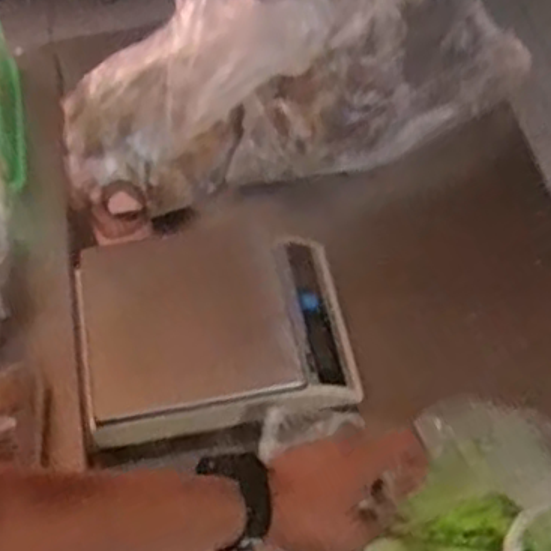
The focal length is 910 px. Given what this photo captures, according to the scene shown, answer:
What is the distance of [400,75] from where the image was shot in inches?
37.04

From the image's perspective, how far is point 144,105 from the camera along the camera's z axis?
0.917 m

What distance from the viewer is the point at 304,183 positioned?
968mm

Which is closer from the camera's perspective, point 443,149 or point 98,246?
point 98,246

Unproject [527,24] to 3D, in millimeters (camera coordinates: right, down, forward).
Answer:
(628, -625, 2300)

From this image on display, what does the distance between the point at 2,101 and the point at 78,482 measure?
16.67 inches

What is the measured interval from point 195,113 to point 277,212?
136 mm

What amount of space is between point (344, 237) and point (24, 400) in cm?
39.2

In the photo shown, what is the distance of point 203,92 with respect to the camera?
899mm

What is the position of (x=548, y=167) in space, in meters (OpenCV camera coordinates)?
(0.551, -0.218, 1.860)

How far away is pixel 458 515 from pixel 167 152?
45.3 centimetres

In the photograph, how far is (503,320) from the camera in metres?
0.871

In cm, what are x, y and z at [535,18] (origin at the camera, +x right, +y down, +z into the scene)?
(64.7, -64.1, 230.3)

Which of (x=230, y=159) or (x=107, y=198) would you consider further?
(x=230, y=159)

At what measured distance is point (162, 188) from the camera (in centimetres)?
93.2

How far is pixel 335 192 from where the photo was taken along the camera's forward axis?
3.170 ft

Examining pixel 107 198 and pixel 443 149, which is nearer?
pixel 107 198

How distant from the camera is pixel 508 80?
100.0 cm

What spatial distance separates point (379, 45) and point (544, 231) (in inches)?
10.02

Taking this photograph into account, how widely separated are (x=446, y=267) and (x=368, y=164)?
139 millimetres

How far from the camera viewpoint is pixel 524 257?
0.890 metres
